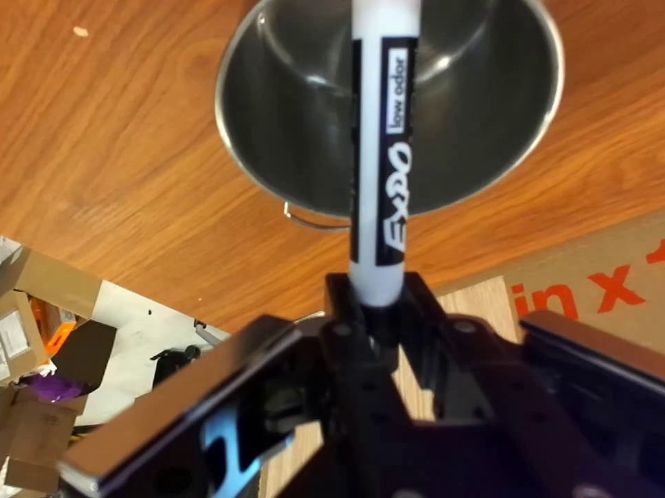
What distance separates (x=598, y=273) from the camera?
300 millimetres

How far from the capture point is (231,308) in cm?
40.6

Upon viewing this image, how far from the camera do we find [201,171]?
0.28m

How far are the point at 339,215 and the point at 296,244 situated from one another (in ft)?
0.46

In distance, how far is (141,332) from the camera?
2.22 meters

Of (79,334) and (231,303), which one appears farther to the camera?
(79,334)

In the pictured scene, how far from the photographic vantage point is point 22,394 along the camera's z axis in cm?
237.0

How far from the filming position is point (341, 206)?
193 millimetres

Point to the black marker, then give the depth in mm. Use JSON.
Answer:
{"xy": [384, 148], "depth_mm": 135}

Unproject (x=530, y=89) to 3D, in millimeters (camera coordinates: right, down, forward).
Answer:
(57, -46, 152)

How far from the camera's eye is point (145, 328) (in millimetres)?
2190

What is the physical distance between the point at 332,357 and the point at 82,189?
0.784 feet

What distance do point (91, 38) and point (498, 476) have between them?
22.1 centimetres

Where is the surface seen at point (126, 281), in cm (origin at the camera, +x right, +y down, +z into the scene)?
(-15.7, 2.5, 37.6)

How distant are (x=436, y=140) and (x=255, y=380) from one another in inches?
4.77

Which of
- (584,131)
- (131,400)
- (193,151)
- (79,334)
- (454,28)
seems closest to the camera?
(454,28)

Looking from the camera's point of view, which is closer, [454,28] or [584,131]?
[454,28]

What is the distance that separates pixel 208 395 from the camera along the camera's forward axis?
100mm
